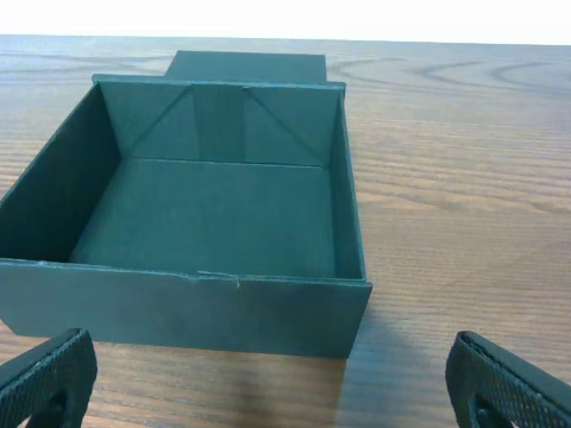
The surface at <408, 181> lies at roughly 34.4 cm from the camera.
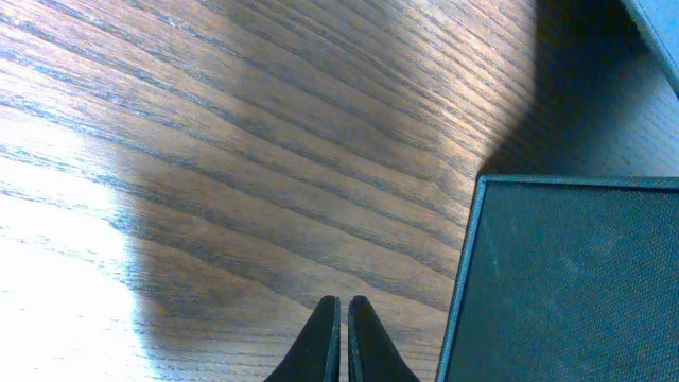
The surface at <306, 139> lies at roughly 12.4 cm from the camera.
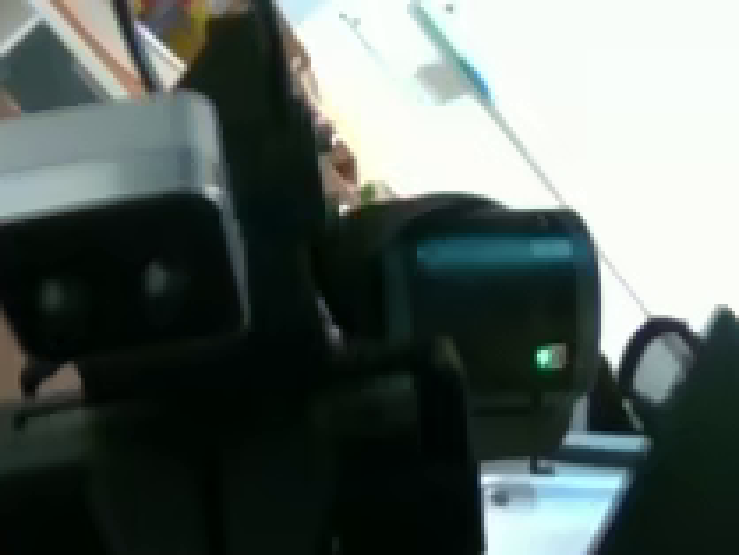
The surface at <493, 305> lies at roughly 30.3 cm from the camera.
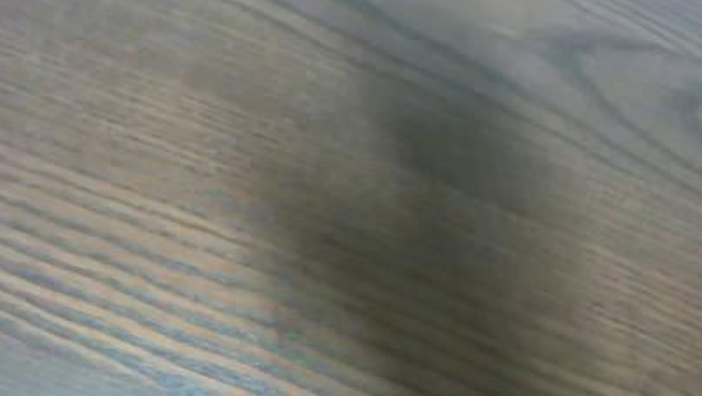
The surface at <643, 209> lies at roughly 31.8 cm from the camera.
